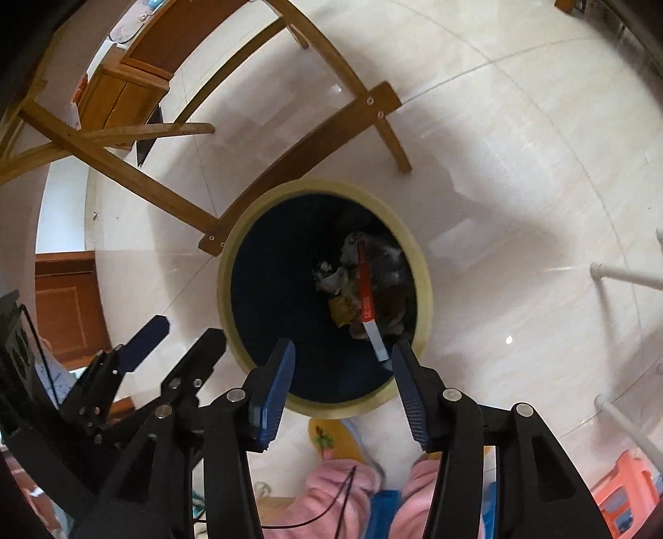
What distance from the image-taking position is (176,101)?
2.449 feet

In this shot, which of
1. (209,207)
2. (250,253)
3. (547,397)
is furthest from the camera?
(209,207)

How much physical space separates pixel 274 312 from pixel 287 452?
0.51 meters

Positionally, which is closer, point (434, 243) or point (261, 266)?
point (261, 266)

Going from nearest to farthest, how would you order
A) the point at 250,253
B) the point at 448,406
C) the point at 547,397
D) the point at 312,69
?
the point at 448,406 < the point at 250,253 < the point at 547,397 < the point at 312,69

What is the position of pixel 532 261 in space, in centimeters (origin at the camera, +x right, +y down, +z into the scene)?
(33.6, -3.9, 36.0)

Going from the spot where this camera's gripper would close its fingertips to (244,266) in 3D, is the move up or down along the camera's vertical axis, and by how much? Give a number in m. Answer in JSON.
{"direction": "up", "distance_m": 0.057}

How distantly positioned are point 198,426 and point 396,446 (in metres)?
0.55

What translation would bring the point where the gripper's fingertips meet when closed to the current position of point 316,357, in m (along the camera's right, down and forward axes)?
(-0.037, 0.067, 0.219)

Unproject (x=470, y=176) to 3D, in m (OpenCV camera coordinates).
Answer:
(0.229, -0.193, 0.390)

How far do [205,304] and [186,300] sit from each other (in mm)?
106

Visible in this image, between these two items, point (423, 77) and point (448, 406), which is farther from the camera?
point (423, 77)

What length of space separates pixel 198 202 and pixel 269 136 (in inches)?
11.77

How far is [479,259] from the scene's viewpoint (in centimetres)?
39.9

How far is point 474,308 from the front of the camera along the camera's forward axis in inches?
16.09

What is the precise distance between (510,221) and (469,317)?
18.8 cm

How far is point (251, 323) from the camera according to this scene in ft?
1.00

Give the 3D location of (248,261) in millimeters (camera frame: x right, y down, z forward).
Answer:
(-112, -28, 291)

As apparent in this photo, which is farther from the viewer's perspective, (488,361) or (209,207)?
(209,207)

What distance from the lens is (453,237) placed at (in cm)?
41.2

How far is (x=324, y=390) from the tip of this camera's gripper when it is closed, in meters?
0.17

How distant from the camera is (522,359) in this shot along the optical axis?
37.4cm

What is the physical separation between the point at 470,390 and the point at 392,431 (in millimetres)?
191

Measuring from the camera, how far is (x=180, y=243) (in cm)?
71.1

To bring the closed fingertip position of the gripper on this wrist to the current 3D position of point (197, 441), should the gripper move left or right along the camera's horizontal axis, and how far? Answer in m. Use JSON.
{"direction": "left", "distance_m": 0.049}

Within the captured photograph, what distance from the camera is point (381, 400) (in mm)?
211

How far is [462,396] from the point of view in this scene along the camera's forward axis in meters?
0.07
